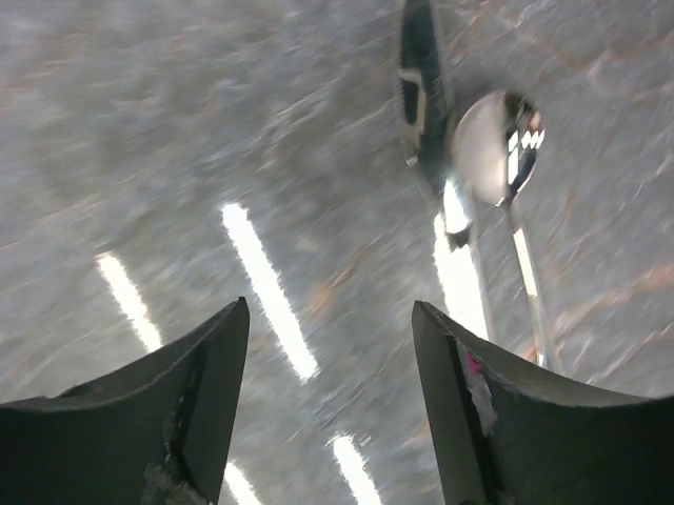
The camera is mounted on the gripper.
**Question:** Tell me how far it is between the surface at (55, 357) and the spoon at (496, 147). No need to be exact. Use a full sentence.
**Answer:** The vector from the surface at (55, 357) to the spoon at (496, 147) has a length of 0.27 m.

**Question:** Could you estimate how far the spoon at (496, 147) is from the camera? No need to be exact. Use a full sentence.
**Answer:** The camera sees the spoon at (496, 147) at a depth of 0.18 m.

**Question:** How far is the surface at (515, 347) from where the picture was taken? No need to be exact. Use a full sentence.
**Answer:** Looking through the camera, the surface at (515, 347) is about 0.21 m away.

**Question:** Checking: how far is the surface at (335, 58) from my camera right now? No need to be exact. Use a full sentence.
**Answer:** The surface at (335, 58) appears at a camera distance of 0.17 m.

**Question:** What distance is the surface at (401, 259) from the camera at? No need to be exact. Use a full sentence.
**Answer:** The surface at (401, 259) lies at roughly 0.20 m from the camera.

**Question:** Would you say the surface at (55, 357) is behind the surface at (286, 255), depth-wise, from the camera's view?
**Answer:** Yes

